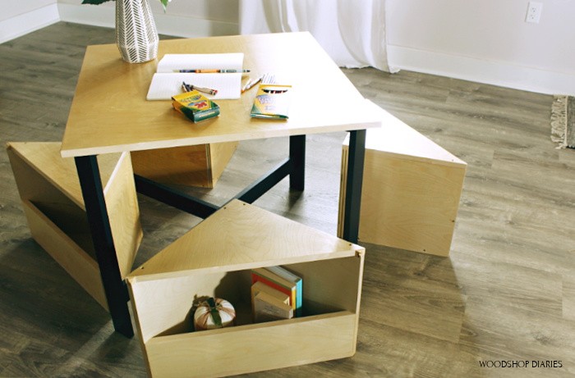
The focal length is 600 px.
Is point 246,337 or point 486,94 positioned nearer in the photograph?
point 246,337

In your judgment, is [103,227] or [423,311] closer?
[103,227]

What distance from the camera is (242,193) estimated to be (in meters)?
2.14

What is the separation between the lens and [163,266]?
59.3 inches

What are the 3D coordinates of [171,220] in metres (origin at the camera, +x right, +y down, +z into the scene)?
(-0.44, 0.12, 2.25)

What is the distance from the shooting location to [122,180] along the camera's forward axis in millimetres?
1897

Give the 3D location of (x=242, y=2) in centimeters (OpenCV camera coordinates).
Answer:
(-28, -115, 367)

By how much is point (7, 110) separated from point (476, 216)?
2.37 metres

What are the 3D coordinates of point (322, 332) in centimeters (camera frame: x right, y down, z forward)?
(9, 39, 161)

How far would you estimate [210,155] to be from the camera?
7.77ft

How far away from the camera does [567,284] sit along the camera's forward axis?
1.96 m

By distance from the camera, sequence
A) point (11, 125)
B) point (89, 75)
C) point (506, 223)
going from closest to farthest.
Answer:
point (89, 75) → point (506, 223) → point (11, 125)

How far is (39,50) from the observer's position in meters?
3.88

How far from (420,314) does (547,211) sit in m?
0.81

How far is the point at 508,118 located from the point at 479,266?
4.14 ft

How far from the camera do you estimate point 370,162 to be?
1976mm

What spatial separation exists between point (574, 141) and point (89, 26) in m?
3.31

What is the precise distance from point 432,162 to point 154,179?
3.77ft

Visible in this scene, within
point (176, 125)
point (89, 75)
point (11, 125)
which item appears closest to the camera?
point (176, 125)

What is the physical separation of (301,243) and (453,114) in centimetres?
178

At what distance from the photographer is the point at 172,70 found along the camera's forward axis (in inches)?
72.2

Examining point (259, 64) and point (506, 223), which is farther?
point (506, 223)

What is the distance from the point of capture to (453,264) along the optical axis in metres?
2.05
